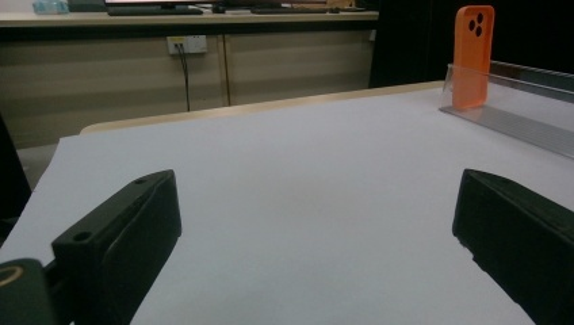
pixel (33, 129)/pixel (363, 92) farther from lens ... Pixel (33, 129).
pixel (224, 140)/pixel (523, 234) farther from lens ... Pixel (224, 140).
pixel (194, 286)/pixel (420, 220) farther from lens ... Pixel (420, 220).
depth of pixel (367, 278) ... 19.8 centimetres.
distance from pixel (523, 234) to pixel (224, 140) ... 34.0 centimetres.
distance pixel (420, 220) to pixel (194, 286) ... 18.6 centimetres.
